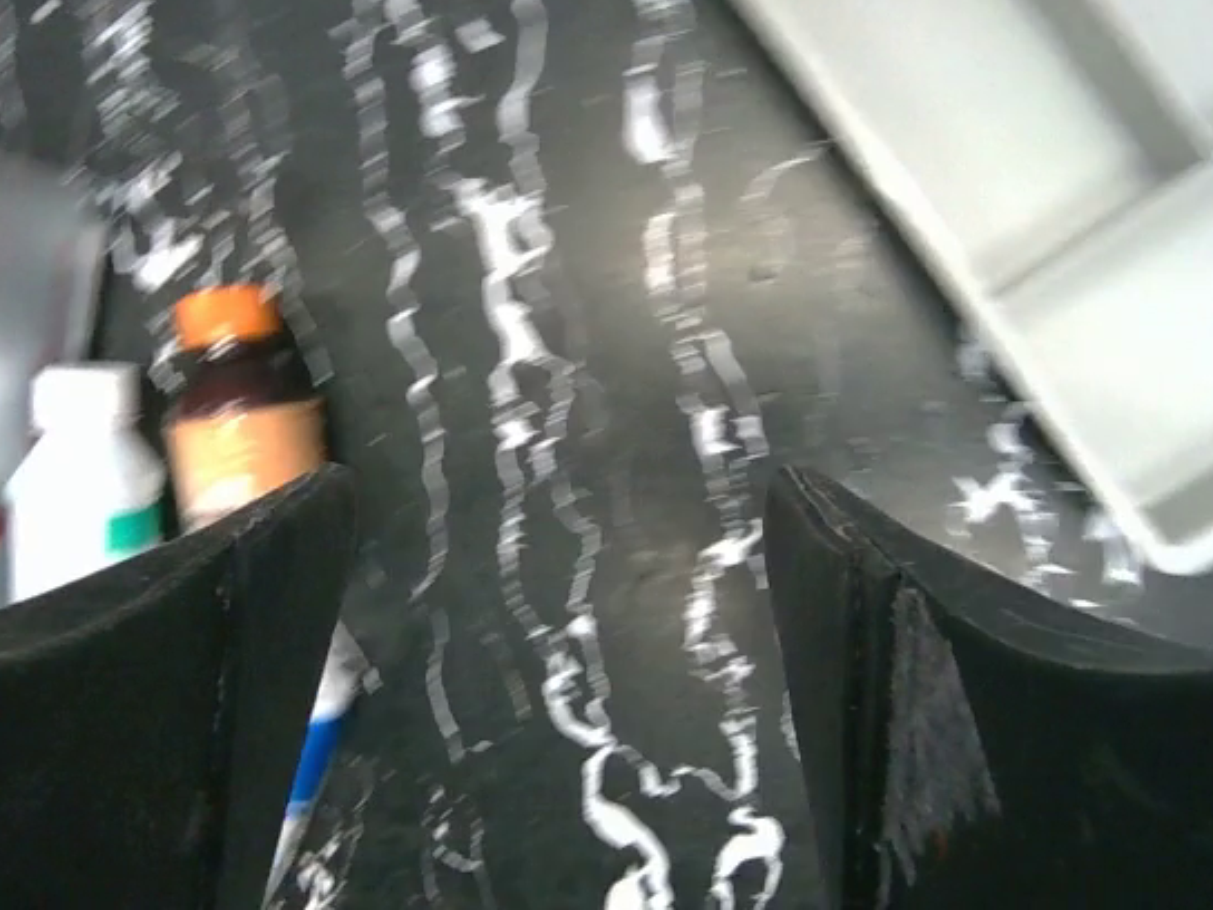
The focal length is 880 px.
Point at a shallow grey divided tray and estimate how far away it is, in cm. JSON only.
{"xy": [1066, 85], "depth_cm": 26.0}
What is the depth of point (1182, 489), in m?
0.26
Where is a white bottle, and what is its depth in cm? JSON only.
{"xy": [85, 491], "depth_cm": 28.4}
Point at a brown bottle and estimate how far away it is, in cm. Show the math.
Pixel: (244, 420)
Endpoints: (168, 414), (313, 389)
Apparent size = √((313 − 168)² + (414 − 389)²) = 147 px
Physical size ≈ 4.5 cm
Depth = focal length × physical size / apparent size = 880 × 4.5 / 147 = 26.9 cm
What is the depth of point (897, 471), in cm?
27.5
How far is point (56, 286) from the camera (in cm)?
29.8
